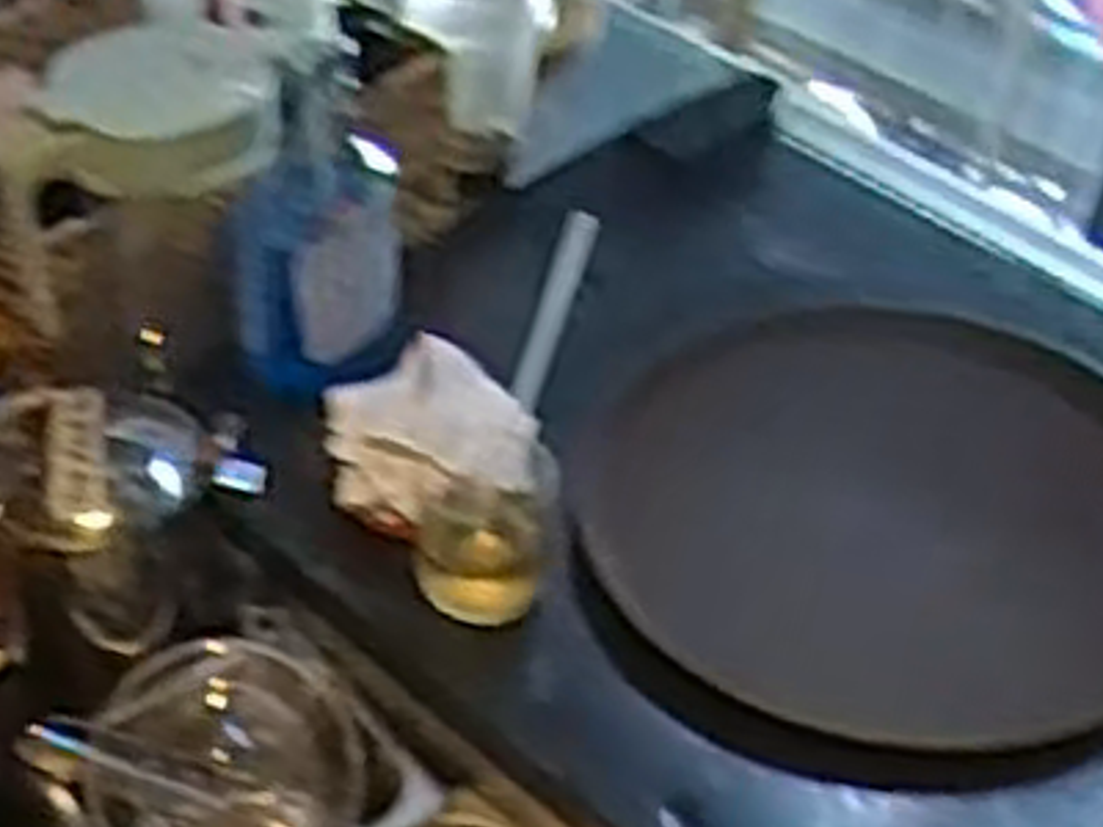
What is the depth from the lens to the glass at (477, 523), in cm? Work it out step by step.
Edges: (534, 442), (533, 608)
True span parallel to the image plane ~ 8.9 cm
Apparent span = sqrt((534 - 533)**2 + (608 - 442)**2) = 166 px
Focal length ~ 1840 px
Distance = focal length * true span / apparent span = 1840 * 8.9 / 166 = 98.7 cm
